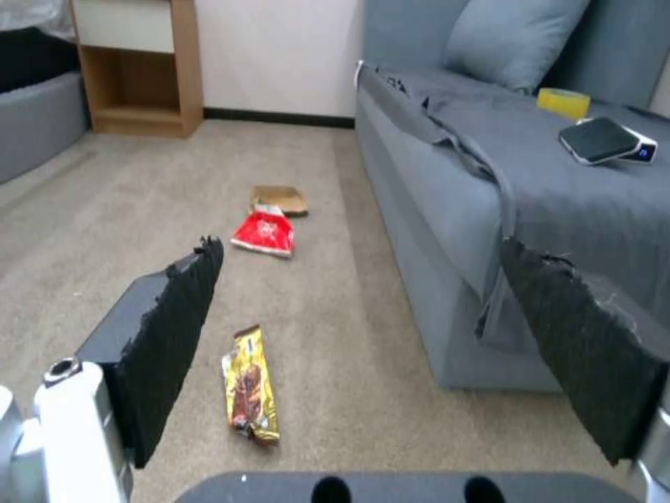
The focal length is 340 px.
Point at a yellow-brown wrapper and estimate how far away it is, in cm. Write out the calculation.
Location: (251, 383)
Endpoints: (239, 332), (255, 440)
Size in pixels = √((255 - 239)² + (440 - 332)²) = 109 px
Physical size ≈ 17.9 cm
Distance = focal length × physical size / size in pixels = 340 × 17.9 / 109 = 55.8 cm
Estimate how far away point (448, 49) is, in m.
1.562
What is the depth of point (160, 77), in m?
1.720
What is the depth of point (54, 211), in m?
0.969
